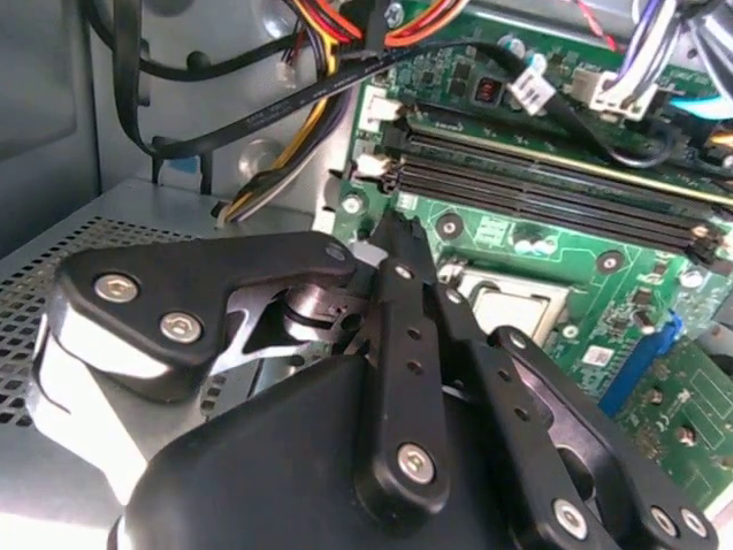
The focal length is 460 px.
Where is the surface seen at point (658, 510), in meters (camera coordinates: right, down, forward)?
(0.054, 0.043, 0.083)

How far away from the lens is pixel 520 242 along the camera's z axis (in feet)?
0.637

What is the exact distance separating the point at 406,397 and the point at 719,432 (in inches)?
6.71

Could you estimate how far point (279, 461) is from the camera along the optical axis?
0.208 feet

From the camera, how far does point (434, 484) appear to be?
62 mm

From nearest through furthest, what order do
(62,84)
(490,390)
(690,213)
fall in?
(490,390) < (62,84) < (690,213)

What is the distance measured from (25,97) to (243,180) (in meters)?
0.082

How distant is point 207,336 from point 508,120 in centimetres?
14.7

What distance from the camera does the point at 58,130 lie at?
0.175 m

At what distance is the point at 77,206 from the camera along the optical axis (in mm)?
201

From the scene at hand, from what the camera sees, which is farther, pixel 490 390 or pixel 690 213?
pixel 690 213

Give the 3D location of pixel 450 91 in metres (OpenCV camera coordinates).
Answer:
(0.032, -0.069, 0.171)

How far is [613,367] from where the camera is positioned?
235mm

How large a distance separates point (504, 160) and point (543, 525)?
14.4 centimetres

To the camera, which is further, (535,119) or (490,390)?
(535,119)

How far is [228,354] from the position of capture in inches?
3.77

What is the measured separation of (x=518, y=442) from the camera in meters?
0.077

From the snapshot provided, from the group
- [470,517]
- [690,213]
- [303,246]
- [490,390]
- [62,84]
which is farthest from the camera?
[690,213]

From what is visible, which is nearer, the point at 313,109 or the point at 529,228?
the point at 313,109

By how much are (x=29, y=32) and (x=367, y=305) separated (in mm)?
148

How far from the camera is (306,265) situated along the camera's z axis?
0.104m

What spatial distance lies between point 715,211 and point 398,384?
177 millimetres

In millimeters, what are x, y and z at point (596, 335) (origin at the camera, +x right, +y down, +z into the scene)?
(115, 30, 226)
